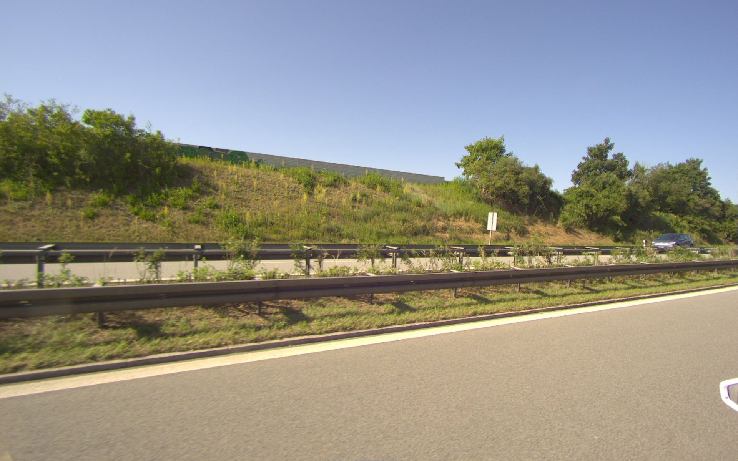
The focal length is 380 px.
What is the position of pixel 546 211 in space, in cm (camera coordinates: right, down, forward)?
(1985, -236, 4296)

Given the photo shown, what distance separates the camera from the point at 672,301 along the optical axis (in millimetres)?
9054

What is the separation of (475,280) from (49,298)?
6.65 m

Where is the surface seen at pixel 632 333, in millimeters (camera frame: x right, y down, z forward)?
(4089, 1511, 5937)

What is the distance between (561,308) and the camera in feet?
25.8

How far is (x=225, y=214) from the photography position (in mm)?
22304

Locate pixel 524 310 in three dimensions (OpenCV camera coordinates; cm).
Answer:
(307, 150, 761)

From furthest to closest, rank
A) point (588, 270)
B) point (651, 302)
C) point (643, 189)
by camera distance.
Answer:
point (643, 189), point (588, 270), point (651, 302)

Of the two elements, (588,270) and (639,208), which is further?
(639,208)

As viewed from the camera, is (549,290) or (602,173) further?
(602,173)

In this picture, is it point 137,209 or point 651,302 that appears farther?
point 137,209

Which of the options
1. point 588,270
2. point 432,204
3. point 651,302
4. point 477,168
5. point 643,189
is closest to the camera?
point 651,302

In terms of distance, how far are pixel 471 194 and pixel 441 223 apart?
9247 mm

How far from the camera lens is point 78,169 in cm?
2014

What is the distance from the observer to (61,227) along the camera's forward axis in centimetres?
1777

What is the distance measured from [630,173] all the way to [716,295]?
60.7 metres

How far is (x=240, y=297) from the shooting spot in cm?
533

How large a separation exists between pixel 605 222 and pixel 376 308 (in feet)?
158

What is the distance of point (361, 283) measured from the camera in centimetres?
780

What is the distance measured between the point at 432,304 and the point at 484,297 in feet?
4.83

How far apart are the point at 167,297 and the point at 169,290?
11 cm

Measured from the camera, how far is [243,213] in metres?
23.2

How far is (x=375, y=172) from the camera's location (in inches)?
1369
